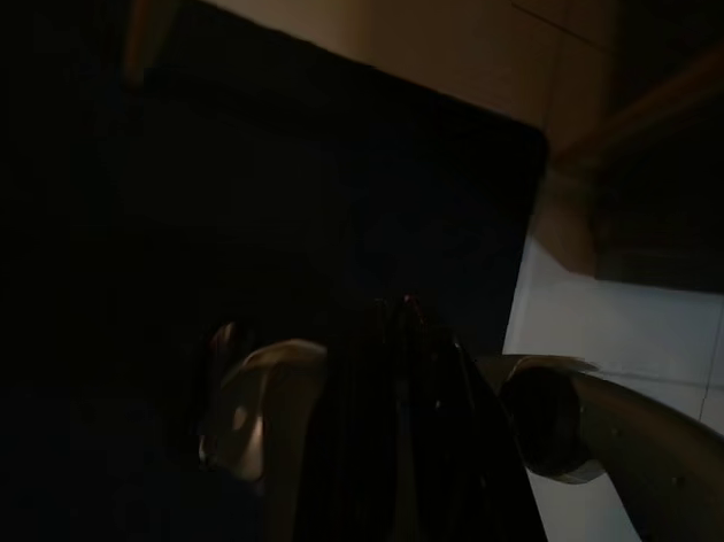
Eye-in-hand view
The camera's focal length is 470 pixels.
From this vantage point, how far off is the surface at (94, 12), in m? I'd say 0.590 m.
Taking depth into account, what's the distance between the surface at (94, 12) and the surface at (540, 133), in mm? Around 708 mm, point to point.
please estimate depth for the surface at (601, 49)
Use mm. I'd estimate 876 mm.
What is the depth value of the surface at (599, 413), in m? Somewhere near 0.298 m.
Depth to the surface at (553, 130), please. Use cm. The depth is 84.3 cm.
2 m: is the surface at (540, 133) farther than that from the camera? No.
